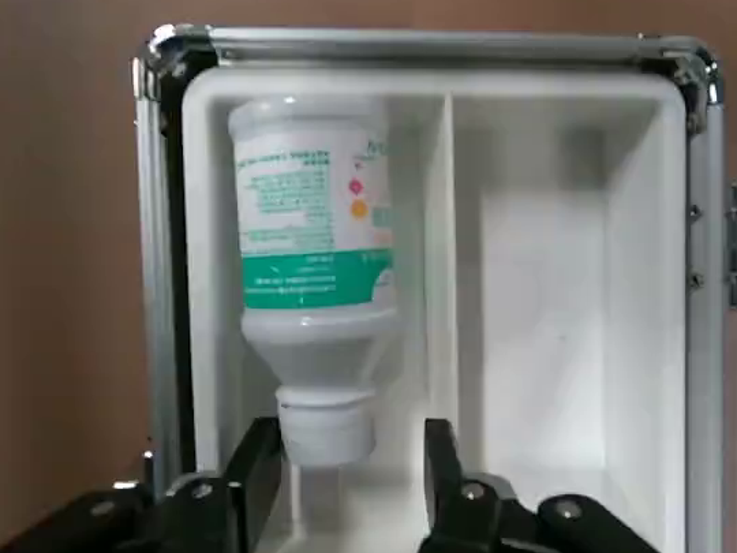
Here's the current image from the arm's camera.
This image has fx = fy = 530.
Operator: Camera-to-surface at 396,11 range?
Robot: 0.254 meters
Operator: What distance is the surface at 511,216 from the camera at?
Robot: 0.182 meters
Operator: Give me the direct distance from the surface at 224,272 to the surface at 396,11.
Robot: 0.175 meters
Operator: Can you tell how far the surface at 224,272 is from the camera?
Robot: 0.145 meters
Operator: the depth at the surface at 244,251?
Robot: 0.142 meters
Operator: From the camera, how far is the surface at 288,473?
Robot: 0.168 meters
